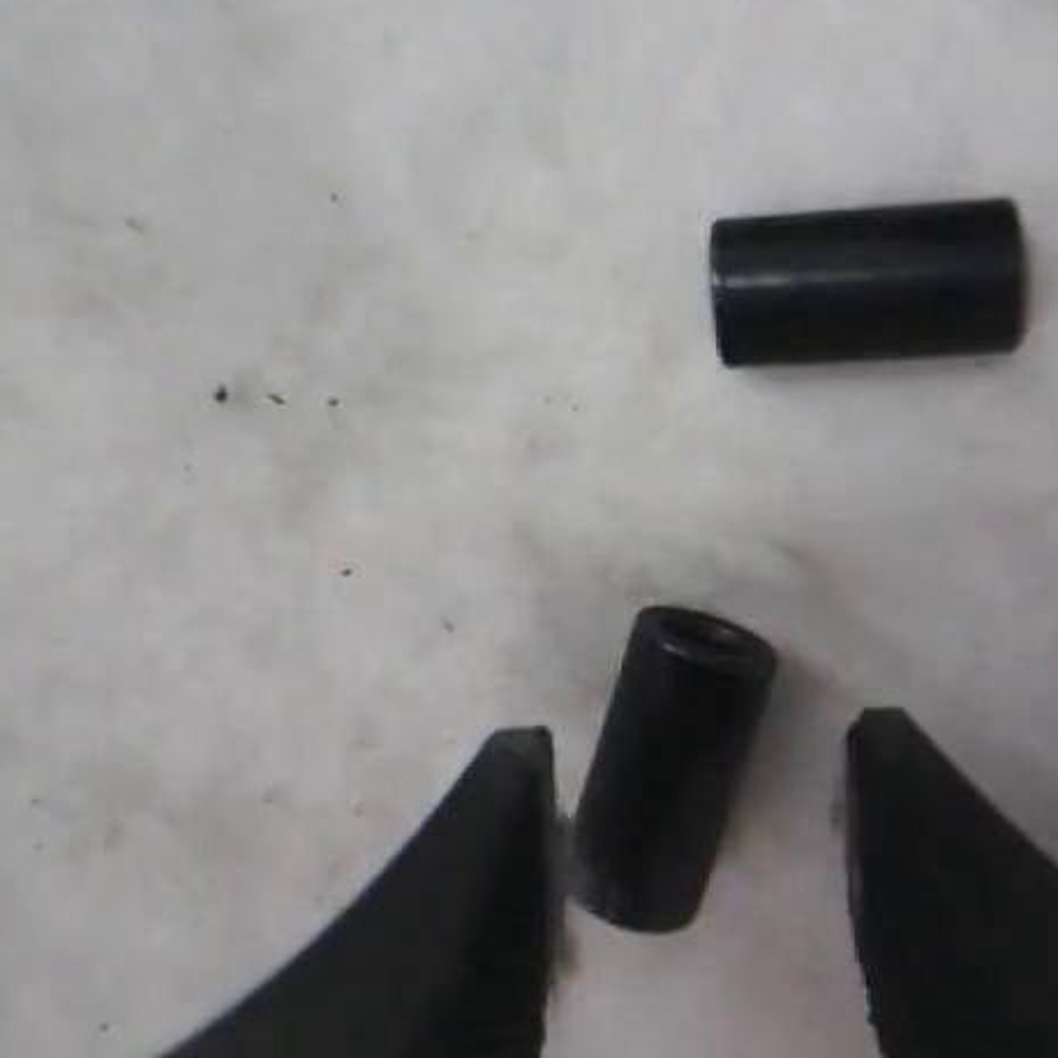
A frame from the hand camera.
Q1. Along whichever side is longest, how long is the short black sleeve?
A1. close to 3.6 cm

Q2. What's the short black sleeve's width?
A2. That'd be about 1.7 cm.

Q3. Guess how far the short black sleeve is from the lens.
A3. Around 12.7 cm.

